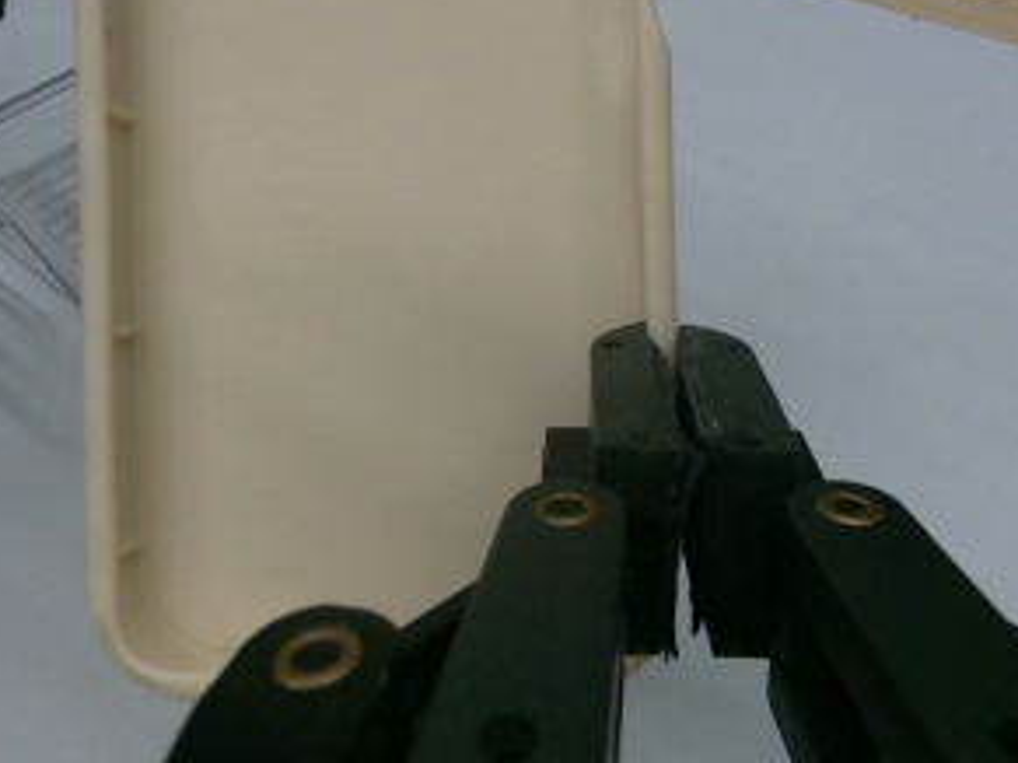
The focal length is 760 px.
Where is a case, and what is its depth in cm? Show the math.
Position in the image: (376, 211)
Edges: (84, 311), (671, 295)
Apparent size = √((671 − 84)² + (311 − 295)²) = 587 px
Real size ≈ 7.0 cm
Distance from the camera = focal length × real size / apparent size = 760 × 7.0 / 587 = 9.1 cm
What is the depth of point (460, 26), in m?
0.10
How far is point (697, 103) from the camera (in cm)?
31.1
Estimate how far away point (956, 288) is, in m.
0.24
